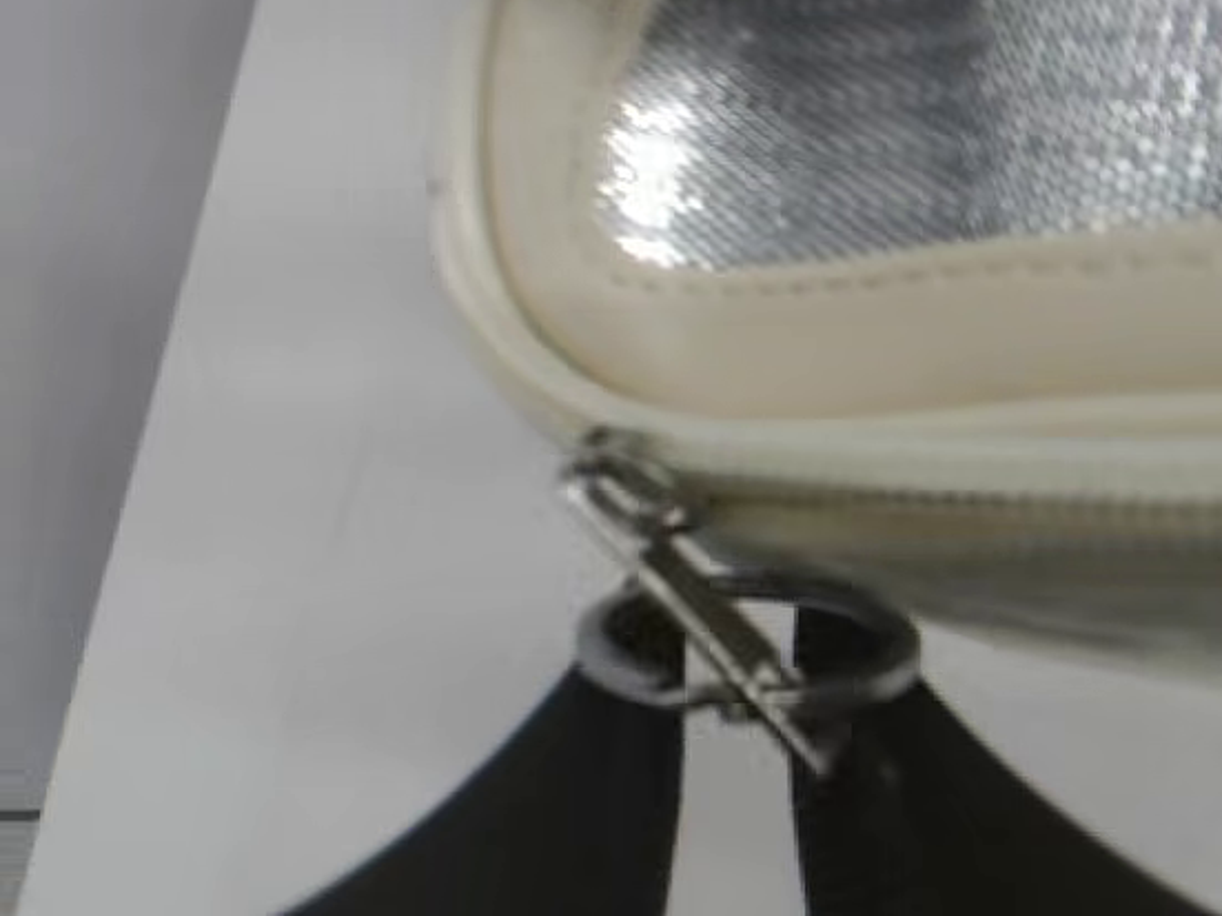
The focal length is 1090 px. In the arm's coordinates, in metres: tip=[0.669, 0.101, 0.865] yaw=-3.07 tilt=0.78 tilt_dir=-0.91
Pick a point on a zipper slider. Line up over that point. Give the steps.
Zipper slider: pixel (626, 491)
Spot straight below the gripper: (992, 660)
Error right in the picture ≈ 0.008 m (measured in the arm's xy plane; from this camera angle, the point appears left of the landing spot)
Error up in the picture ≈ 0.014 m
Picture right, in the arm's axes = (cos(yaw), sin(yaw)) = (cos(-3.07), sin(-3.07)) = (-0.997, -0.072)
Picture up, in the arm's axes = (-sin(yaw), cos(yaw)) = (0.072, -0.997)
Move = error right × picture right + error up × picture up = 0.008 × (-0.997, -0.072) + 0.014 × (0.072, -0.997) = (-0.007, -0.015) m
Target = tip + move = (0.669, 0.101) + (-0.007, -0.015) = (0.662, 0.086) m
Length of the move = √((-0.007)² + (-0.015)²) = 0.017 m
Already lined up (within 0.02 m)? 0.017 < 0.02, so yes
